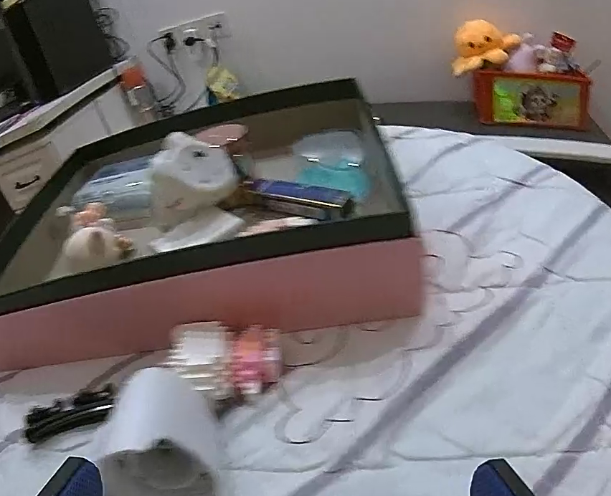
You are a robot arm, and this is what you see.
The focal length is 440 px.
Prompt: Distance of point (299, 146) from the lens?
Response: About 32.1 centimetres

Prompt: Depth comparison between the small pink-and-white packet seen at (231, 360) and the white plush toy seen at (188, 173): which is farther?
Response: The white plush toy

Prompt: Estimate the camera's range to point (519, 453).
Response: About 14.2 centimetres

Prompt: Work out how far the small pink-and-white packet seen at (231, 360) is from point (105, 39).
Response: About 149.7 centimetres

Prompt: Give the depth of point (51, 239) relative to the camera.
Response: About 33.4 centimetres

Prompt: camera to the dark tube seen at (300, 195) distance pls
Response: About 29.0 centimetres

